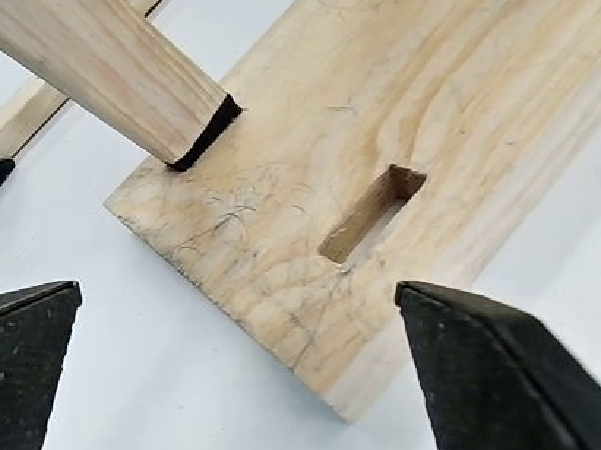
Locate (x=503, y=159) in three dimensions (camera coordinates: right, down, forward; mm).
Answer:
(56, -17, 135)

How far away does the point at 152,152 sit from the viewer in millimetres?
173

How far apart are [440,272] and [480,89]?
61 millimetres

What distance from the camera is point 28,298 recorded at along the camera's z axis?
0.076 metres

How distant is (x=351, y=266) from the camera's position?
0.132m

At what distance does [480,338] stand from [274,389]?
0.275ft

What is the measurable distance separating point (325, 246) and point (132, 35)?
9.9 cm

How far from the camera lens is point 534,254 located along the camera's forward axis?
0.448ft

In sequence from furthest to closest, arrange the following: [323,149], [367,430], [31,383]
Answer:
[323,149]
[367,430]
[31,383]

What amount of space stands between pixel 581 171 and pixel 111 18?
155 millimetres

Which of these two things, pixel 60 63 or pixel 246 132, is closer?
pixel 60 63

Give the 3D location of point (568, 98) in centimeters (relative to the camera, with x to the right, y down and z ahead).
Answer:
(7.4, -3.4, 13.9)

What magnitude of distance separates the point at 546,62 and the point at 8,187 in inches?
11.97

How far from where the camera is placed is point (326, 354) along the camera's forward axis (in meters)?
0.120

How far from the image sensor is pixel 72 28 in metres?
0.142

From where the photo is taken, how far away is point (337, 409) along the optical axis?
0.120 m

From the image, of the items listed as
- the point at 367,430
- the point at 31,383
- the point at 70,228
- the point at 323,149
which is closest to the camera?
the point at 31,383

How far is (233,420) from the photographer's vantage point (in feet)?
0.446

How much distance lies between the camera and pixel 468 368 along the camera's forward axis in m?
0.073

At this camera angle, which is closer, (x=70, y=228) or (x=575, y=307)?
(x=575, y=307)

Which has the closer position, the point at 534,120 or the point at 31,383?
the point at 31,383

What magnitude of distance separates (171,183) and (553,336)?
0.487 feet

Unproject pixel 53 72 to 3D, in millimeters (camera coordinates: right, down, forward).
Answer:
(-81, -50, 142)
